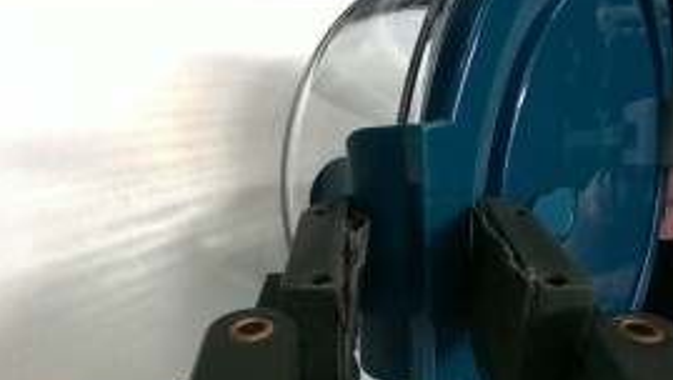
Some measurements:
- Give an estimate of the distance between the spot at (361,178) and the spot at (601,328). In inches, please. Tell me briefly.
- Best guess: 2 inches.
- Tell me how far it is between the clasp at (421,303) and the spot at (516,376). In inches, please. Tell me briefly.
- My estimate is 1 inch.
- How far does the clasp at (421,303) lie from the point of view of this shot in inches? Tell me briefly.
- About 4 inches.
- Which sits closer to the camera, the spot at (173,318) or the spot at (333,356), in this frame? Tell me briefly.
- The spot at (333,356) is nearer.
- Depth reading at the spot at (579,343) in inches? Tell me briefly.
- I'd say 3 inches.
- From the camera, how far is the spot at (601,328) in inches? Tell me briefly.
- About 3 inches from the camera.
- Range to the spot at (516,376) in inches? Tell me briefly.
- Somewhere near 3 inches.
